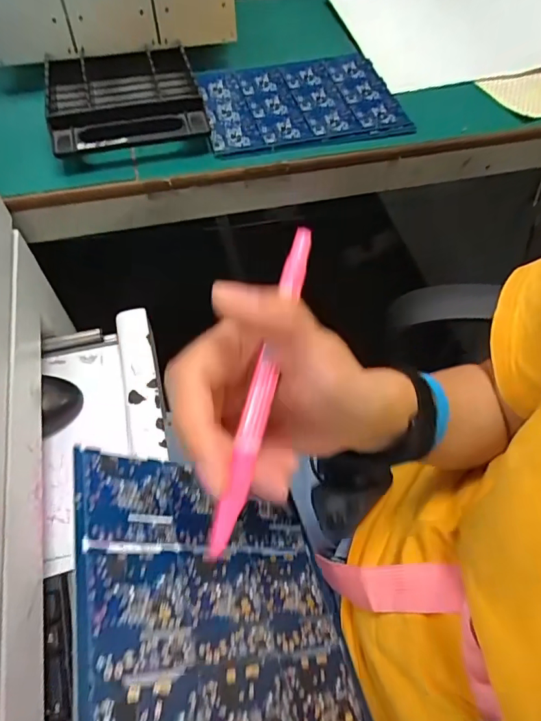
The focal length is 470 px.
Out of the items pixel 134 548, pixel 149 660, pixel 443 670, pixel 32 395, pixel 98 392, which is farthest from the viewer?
pixel 98 392

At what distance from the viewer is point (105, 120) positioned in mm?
419

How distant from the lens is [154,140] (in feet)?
1.357

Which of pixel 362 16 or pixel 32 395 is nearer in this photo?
pixel 32 395

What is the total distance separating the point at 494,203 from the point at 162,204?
41.1cm

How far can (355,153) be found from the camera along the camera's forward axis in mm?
441

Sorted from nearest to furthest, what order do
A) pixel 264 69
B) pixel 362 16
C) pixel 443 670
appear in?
pixel 443 670 < pixel 264 69 < pixel 362 16

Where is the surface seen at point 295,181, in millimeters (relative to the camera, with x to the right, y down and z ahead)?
(24, -172, 447)

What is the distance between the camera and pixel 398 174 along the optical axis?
474 millimetres

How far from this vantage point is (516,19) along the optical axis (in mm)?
715

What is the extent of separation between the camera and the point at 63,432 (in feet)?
1.310

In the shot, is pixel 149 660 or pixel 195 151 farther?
pixel 195 151

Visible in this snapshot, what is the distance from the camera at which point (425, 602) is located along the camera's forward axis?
325 mm

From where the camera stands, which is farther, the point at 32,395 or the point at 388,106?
the point at 388,106

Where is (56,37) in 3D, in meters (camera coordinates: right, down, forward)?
(-0.211, -0.318, 0.458)

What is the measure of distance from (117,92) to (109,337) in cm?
25.9

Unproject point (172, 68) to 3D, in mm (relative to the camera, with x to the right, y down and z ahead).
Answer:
(-103, -309, 493)

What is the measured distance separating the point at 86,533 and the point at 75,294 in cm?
35.9

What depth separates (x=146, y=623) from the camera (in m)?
0.179

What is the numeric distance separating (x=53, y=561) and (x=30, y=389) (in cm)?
13.0

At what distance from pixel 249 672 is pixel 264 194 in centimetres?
39.0

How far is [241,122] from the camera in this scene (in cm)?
45.4

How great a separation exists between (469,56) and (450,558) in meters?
0.795
